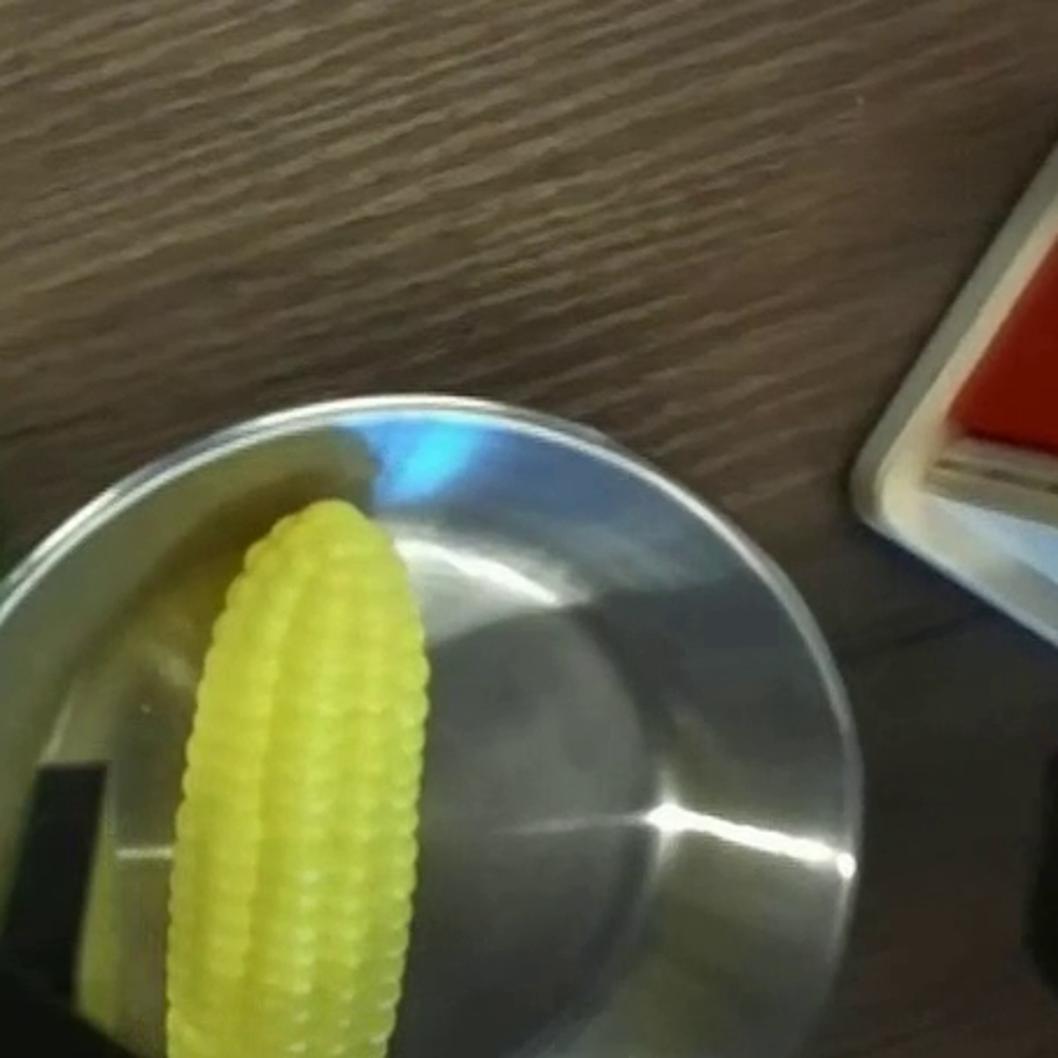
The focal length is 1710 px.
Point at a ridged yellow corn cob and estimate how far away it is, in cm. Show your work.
Pixel: (299, 784)
Opposite edges: (183, 797), (415, 821)
Apparent size = √((415 − 183)² + (821 − 797)²) = 233 px
Actual size ≈ 2.9 cm
Distance = focal length × actual size / apparent size = 1710 × 2.9 / 233 = 21.3 cm
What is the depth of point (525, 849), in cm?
25.5
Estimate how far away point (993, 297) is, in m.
0.240
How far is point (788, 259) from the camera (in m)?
0.247
